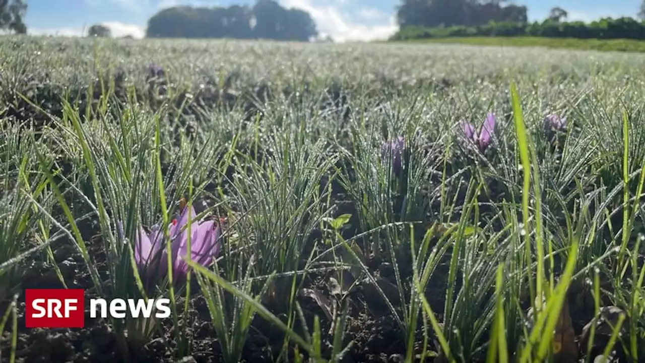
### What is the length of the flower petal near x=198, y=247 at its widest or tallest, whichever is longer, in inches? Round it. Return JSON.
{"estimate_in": 2}

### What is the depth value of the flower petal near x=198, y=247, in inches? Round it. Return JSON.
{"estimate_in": 24}

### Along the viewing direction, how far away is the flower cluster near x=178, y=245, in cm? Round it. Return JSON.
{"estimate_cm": 62}

